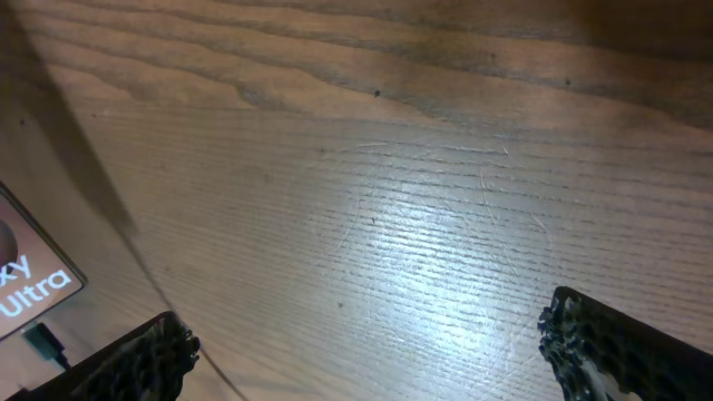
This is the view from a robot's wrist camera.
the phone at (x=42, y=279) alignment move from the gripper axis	left: 19.2 centimeters; down: 6.6 centimeters
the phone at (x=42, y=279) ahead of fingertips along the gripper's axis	10.7 centimeters
